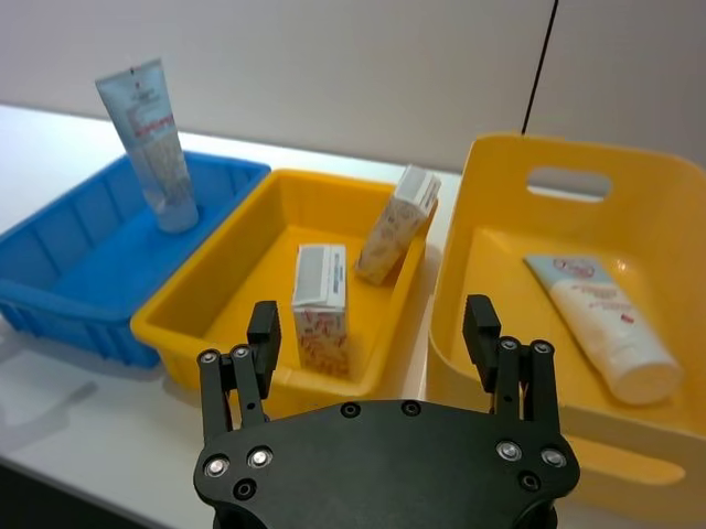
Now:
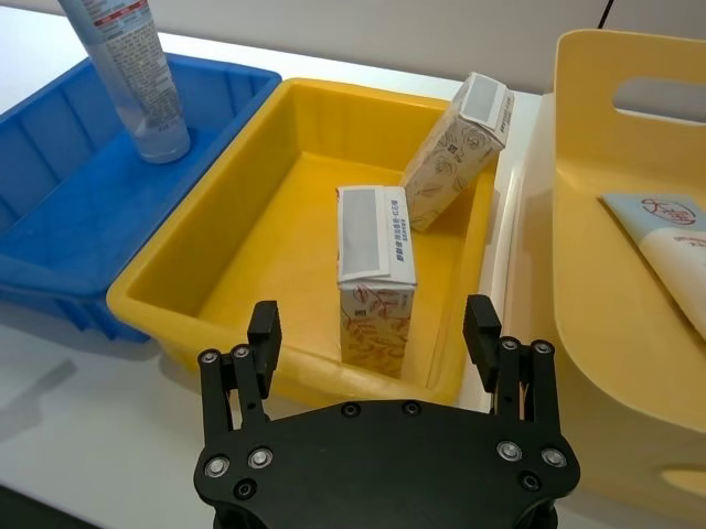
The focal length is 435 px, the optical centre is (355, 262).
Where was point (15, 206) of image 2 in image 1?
[59, 265]
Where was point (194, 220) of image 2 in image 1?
[197, 272]
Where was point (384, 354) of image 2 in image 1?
[333, 369]
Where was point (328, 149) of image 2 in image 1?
[306, 222]
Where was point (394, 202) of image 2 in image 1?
[337, 254]
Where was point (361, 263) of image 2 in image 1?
[307, 293]
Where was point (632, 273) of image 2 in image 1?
[545, 316]
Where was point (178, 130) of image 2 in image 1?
[189, 207]
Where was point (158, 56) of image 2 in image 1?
[178, 155]
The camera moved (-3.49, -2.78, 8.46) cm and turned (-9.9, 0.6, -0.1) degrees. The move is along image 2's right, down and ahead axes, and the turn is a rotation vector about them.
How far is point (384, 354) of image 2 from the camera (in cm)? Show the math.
In image 1: (333, 369)
Lens distortion: small
Without the rotation = (333, 369) rotated by (9.9, -0.6, 0.1) degrees = (329, 292)
Parallax in y = 292 − 354 = -62 px
Pixels from centre = 292 − 262 = 30 px
Depth = (focal length × move down − pixels from centre × move ahead) ÷ parallax = (435 × (-2.78) − 30 × 8.46) ÷ (-62) = (-1209.3 − 253.8) ÷ (-62) = -1463.1 ÷ (-62) = 23.6 cm
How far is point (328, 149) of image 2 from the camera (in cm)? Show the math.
In image 1: (306, 222)
Lens distortion: small
Without the rotation = (306, 222) rotated by (9.9, -0.6, 0.1) degrees = (300, 144)
Parallax in x = 300 − 328 = -28 px
Pixels from centre = 300 − 355 = -55 px
Depth = (focal length × move right − pixels from centre × move ahead) ÷ parallax = (435 × (-3.49) − (-55) × 8.46) ÷ (-28) = (-1518.15 − (-465.3)) ÷ (-28) = -1052.85 ÷ (-28) = 37.6 cm
